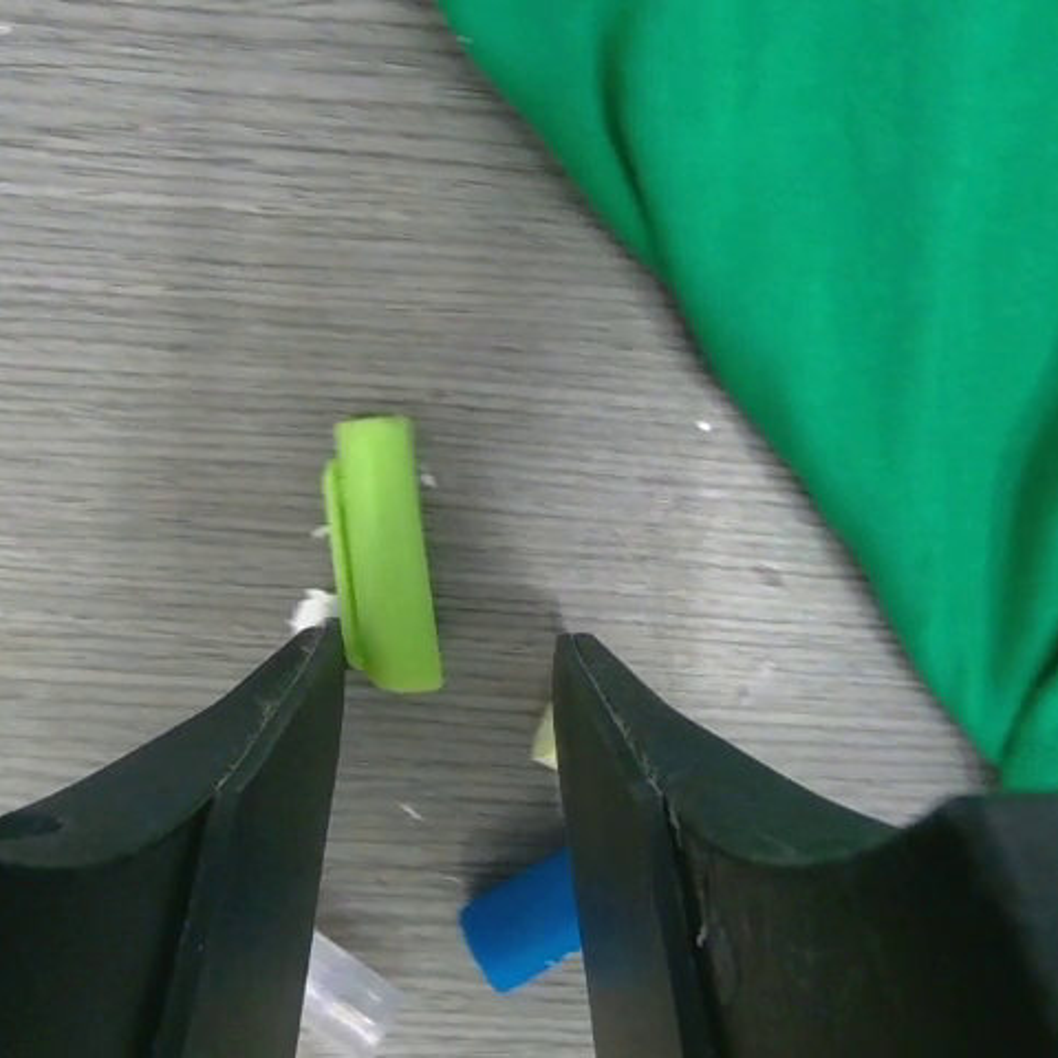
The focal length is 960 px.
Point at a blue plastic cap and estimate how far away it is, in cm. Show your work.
Location: (523, 915)
Opposite edges: (507, 880), (552, 963)
Apparent size = √((552 - 507)² + (963 - 880)²) = 94 px
Physical size ≈ 1.4 cm
Depth = focal length × physical size / apparent size = 960 × 1.4 / 94 = 14.3 cm
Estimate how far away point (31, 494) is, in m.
0.145
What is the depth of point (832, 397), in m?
0.138
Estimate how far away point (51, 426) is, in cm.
14.3
